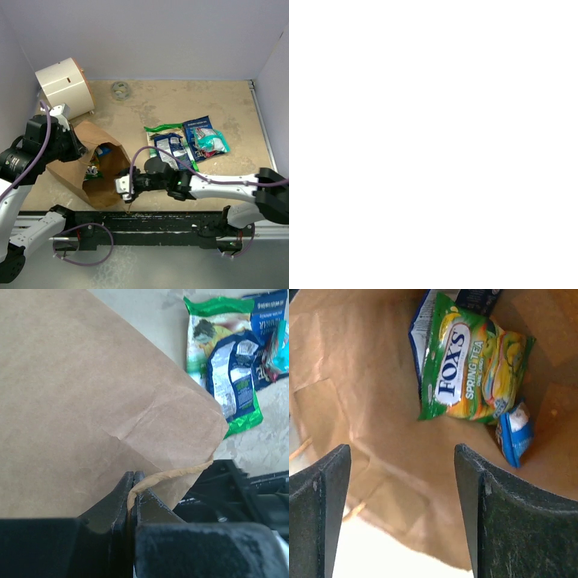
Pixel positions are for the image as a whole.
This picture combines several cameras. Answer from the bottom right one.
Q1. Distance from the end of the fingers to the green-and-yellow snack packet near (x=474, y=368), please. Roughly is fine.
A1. roughly 218 mm

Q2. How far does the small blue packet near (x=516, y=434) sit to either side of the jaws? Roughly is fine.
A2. 126 mm right

